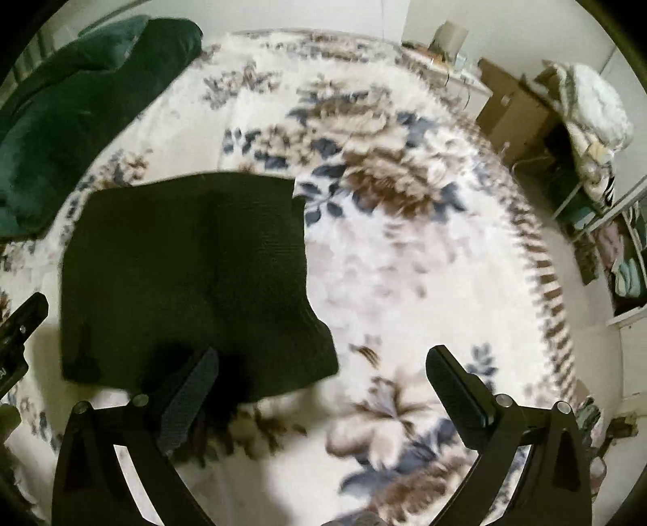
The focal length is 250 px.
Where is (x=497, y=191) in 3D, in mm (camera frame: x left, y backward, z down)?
(-169, -186, -80)

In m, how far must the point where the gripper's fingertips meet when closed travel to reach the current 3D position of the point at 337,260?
0.05

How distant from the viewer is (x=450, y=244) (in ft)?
0.50

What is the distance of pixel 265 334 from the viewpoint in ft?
0.37

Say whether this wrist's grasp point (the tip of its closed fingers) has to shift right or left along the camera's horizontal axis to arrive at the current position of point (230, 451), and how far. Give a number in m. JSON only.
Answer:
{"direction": "left", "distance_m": 0.045}

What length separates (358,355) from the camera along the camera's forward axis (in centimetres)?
12.0

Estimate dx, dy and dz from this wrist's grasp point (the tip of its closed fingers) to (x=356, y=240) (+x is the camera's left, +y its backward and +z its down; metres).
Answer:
(-0.020, -0.016, -0.057)

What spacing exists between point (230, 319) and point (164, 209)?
82 mm

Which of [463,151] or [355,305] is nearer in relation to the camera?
[355,305]

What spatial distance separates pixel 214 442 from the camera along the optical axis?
9.4 cm

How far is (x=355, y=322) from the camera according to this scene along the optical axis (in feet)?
0.41

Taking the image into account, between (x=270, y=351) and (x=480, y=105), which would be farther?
(x=480, y=105)

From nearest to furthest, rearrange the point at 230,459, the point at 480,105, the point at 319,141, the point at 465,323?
the point at 230,459, the point at 465,323, the point at 319,141, the point at 480,105

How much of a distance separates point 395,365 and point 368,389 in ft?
0.06

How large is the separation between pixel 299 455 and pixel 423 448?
6.6 centimetres

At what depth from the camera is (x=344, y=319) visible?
0.13 meters

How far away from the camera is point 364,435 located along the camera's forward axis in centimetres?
10.3

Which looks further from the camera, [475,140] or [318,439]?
[475,140]

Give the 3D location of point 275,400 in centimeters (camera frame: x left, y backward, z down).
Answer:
(2.2, -10.6, 5.9)

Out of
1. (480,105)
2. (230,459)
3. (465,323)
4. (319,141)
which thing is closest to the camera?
(230,459)

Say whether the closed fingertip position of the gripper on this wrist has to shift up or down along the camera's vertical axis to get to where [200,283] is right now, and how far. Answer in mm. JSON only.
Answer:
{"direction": "up", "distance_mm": 32}

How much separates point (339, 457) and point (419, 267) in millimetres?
115

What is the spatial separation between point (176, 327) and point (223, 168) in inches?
4.43

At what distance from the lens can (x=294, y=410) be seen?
10.6 cm

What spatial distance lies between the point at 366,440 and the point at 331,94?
0.30 meters

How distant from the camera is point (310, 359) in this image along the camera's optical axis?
4.46 inches

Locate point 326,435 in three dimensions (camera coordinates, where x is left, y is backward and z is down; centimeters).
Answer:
(-0.3, -10.2, 7.7)
